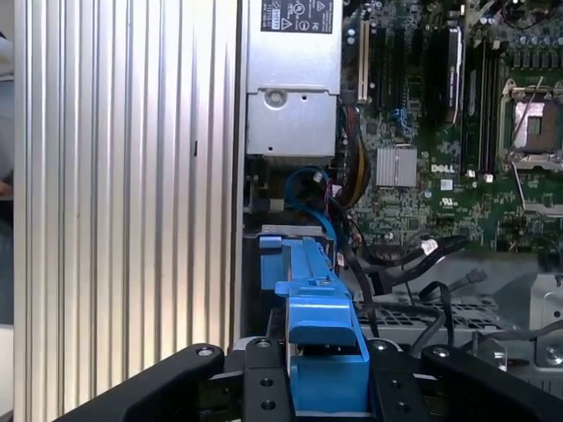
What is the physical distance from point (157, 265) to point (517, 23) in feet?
1.599

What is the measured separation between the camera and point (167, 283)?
0.419 m

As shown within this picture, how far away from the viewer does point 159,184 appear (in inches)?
16.28

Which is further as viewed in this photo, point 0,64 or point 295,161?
point 0,64

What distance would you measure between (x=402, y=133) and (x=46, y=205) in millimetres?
426

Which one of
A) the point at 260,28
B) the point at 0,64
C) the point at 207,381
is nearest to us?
the point at 207,381

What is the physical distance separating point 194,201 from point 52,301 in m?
0.213

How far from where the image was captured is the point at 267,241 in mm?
253

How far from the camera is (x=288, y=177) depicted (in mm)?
327

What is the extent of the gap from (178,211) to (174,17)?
9.02 inches

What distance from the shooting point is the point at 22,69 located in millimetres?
407

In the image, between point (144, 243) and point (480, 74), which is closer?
point (480, 74)

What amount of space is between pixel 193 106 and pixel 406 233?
0.288 m

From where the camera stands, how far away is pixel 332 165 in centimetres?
38.2

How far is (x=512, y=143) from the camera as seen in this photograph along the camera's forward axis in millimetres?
379

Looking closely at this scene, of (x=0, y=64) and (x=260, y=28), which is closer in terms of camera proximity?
(x=260, y=28)

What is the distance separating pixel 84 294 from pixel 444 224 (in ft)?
1.416

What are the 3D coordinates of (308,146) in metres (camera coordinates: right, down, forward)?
(0.018, -0.048, 0.245)

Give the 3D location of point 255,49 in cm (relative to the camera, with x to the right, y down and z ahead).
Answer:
(-1.9, -11.5, 24.1)

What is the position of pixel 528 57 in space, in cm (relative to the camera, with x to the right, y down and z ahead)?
(26.8, -17.2, 37.5)

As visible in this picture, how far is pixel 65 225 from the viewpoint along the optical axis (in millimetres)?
413

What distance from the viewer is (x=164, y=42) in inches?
16.03

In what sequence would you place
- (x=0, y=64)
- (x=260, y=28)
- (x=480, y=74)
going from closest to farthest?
(x=260, y=28) < (x=480, y=74) < (x=0, y=64)
